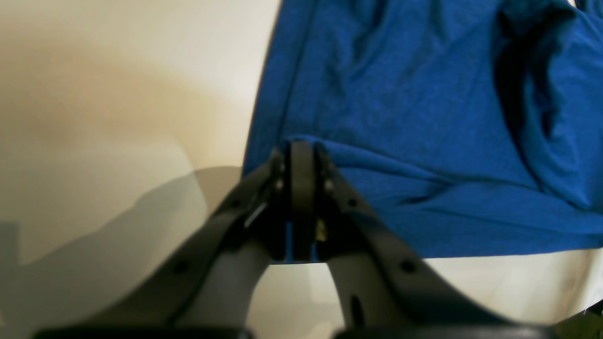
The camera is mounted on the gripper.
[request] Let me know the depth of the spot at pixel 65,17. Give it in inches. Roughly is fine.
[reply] 6 in
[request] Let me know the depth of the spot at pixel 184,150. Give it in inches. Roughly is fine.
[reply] 6 in
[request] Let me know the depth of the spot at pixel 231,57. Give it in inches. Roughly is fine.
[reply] 7 in
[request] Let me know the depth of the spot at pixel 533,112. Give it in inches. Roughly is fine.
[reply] 11 in
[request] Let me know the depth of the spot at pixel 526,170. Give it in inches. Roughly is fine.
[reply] 12 in
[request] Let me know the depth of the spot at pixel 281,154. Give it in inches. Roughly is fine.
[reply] 4 in
